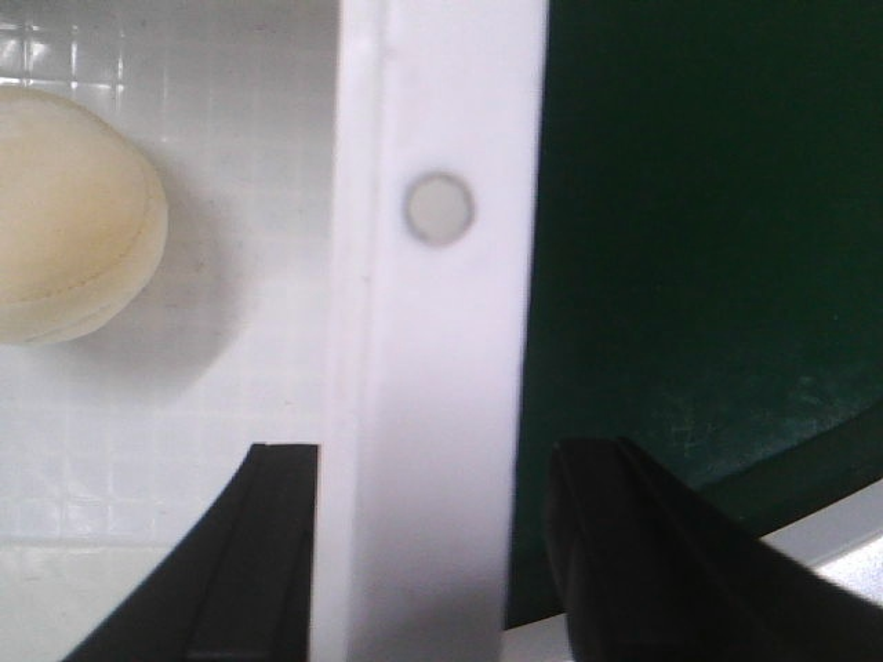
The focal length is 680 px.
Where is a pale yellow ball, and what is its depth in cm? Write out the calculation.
Location: (69, 222)
Endpoints: (84, 109), (84, 334)
Apparent size = 334 - 109 = 225 px
True size ≈ 7.5 cm
Depth = focal length * true size / apparent size = 680 * 7.5 / 225 = 22.7 cm
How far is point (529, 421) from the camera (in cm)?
28.5
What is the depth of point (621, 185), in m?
0.282
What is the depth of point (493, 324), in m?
0.062
